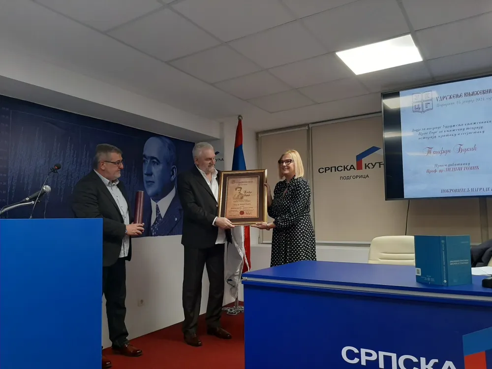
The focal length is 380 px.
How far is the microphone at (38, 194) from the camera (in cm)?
218.0
